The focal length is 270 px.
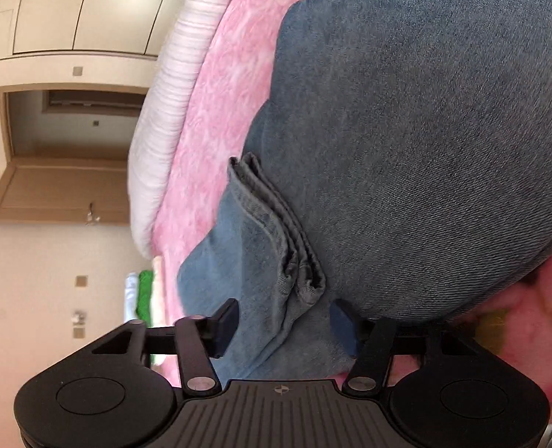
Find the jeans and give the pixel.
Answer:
(428, 150)

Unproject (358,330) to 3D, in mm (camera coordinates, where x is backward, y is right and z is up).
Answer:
(-91, 30, -38)

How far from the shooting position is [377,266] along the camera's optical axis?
0.361 feet

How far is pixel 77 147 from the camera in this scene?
8.658 feet

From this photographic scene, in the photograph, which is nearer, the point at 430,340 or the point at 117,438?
the point at 117,438

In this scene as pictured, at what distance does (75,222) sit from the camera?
1637 millimetres

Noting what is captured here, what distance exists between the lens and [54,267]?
1464 millimetres

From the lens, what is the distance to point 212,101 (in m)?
0.41

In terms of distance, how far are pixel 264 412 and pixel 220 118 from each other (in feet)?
1.24

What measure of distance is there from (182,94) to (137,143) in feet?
0.81

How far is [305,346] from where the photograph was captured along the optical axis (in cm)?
14.2

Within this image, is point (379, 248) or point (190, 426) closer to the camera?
point (190, 426)

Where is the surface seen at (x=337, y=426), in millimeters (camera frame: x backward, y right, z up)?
(-42, 12, -39)

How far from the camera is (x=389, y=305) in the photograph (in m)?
0.10

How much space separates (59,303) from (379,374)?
2.03 metres

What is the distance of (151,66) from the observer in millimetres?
1642

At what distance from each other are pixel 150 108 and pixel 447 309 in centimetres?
78.8
